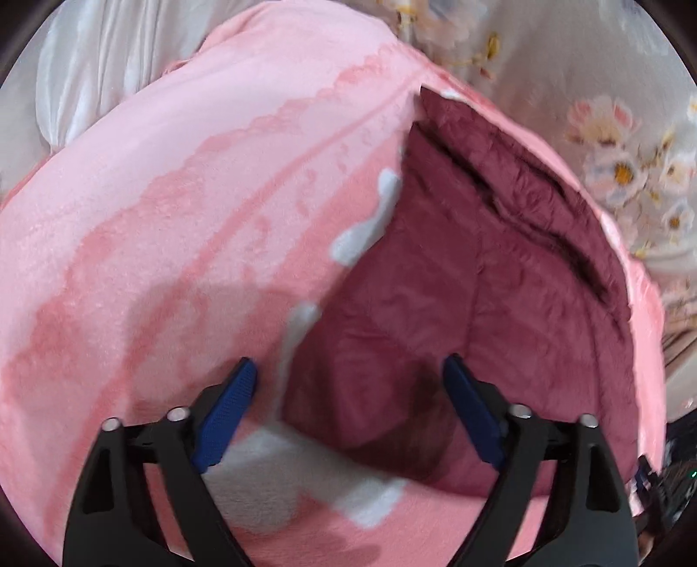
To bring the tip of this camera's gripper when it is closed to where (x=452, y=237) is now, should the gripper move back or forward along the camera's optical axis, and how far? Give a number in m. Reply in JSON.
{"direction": "forward", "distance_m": 0.046}

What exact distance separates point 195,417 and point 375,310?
0.290 ft

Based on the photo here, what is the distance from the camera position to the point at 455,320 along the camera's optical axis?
0.449ft

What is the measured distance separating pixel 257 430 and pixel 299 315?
5.8 cm

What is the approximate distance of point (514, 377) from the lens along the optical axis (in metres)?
0.128

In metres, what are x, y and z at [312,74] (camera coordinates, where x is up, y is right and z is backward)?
(0.264, -0.044, -0.262)

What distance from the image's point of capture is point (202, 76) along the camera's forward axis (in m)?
0.203

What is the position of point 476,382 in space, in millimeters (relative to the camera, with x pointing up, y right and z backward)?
(-37, 49, -88)

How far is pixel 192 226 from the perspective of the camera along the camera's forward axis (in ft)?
0.433

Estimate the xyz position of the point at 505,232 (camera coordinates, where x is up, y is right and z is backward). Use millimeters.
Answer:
(46, 141, -207)

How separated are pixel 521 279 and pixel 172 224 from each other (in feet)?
0.798

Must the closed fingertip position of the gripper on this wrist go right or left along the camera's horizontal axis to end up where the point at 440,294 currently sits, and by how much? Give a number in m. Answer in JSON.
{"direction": "right", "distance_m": 0.051}

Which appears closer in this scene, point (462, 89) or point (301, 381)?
point (301, 381)

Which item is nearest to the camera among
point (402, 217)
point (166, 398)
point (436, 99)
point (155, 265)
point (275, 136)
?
point (166, 398)

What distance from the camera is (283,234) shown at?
148 mm

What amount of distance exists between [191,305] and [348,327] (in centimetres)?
7.6

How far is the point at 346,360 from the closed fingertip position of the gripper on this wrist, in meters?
0.024

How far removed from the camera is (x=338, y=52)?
0.278m

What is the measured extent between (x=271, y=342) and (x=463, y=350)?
0.097 metres

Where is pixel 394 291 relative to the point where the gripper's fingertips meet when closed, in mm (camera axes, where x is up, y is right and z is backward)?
(31, 23, -1)

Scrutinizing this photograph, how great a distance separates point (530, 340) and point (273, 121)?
0.883 feet

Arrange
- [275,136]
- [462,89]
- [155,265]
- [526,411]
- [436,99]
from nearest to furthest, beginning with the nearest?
[526,411], [155,265], [275,136], [436,99], [462,89]

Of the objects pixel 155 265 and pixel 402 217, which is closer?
pixel 155 265

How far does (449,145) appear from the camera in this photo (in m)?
0.241

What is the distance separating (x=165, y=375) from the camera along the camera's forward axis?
0.308 ft

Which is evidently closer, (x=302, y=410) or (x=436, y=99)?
(x=302, y=410)

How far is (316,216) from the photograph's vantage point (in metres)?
0.162
